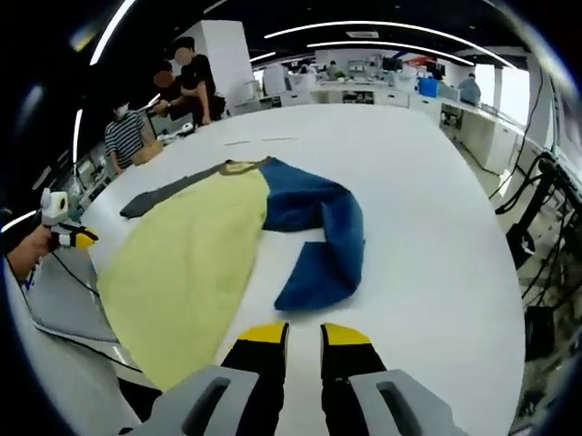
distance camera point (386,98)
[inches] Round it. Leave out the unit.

63

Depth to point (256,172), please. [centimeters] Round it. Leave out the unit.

36

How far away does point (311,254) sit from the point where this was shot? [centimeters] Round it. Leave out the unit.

21

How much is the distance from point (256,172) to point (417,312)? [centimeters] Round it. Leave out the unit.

35

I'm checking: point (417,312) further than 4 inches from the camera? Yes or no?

yes

